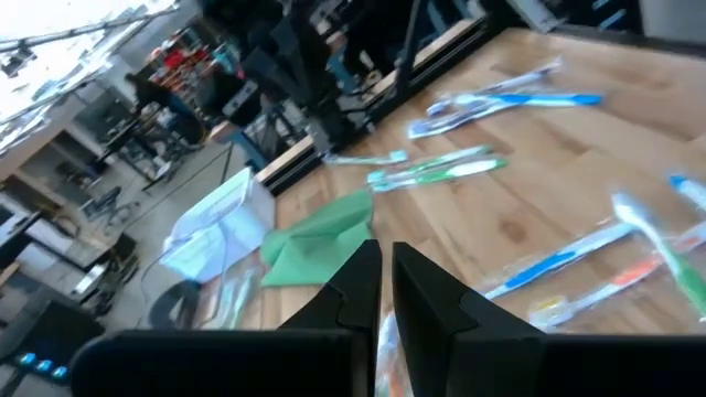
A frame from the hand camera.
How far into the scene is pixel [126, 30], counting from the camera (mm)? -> Pixel [126, 30] sits about 4754 mm away.
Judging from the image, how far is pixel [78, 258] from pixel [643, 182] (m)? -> Close to 4.990 m.
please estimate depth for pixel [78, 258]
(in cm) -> Roughly 395.2 cm.
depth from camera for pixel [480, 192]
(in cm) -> Approximately 40.4 cm.
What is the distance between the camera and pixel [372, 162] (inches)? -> Estimated at 23.2 in.
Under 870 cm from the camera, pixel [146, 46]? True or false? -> True
